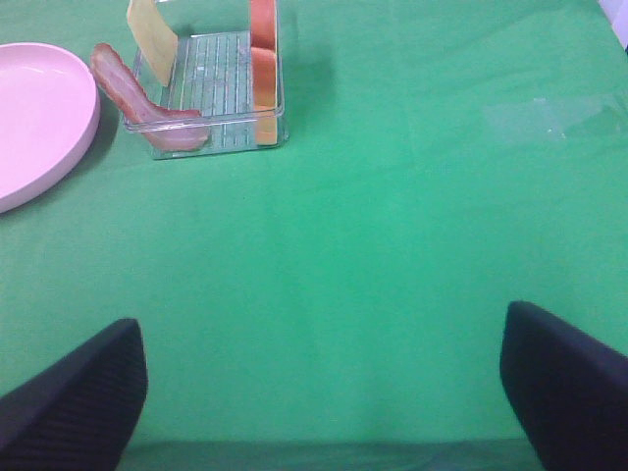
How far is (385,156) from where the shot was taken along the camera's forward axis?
1.366 feet

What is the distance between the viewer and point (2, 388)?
33.2 centimetres

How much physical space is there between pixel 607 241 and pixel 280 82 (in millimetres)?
273

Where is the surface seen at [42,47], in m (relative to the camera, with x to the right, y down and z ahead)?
(-0.265, -0.166, 0.485)

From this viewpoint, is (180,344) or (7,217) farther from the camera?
(7,217)

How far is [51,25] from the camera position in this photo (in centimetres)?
56.1

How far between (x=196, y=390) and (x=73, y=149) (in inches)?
9.14

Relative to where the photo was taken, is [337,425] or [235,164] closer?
[337,425]

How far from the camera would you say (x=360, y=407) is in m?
0.31

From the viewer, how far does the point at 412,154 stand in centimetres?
41.5

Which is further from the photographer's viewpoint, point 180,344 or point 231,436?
point 180,344

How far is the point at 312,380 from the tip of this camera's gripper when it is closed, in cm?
21.2

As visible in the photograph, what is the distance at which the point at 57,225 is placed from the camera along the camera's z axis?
0.40m

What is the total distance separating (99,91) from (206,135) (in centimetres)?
14.8

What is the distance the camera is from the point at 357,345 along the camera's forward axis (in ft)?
1.08

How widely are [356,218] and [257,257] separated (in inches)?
3.26

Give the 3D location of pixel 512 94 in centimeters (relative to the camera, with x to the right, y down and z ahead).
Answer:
(17.8, -11.0, 44.4)

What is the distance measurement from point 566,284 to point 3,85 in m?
0.54

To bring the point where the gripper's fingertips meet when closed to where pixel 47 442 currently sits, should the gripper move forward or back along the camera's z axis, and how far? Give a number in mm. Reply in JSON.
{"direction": "back", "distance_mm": 41}

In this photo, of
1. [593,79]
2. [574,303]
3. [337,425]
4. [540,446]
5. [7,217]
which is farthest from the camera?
[593,79]

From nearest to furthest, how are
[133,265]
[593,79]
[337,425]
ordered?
[337,425] → [133,265] → [593,79]

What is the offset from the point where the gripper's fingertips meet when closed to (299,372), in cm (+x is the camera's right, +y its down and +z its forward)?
(-0.9, 7.0, 20.2)

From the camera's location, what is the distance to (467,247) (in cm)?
36.3

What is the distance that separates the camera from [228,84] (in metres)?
0.48

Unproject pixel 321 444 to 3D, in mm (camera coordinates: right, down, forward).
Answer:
(4, 137, 298)

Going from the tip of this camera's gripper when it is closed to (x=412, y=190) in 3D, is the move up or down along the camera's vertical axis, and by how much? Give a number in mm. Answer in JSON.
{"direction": "up", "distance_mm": 53}

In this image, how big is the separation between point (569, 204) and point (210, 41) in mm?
379
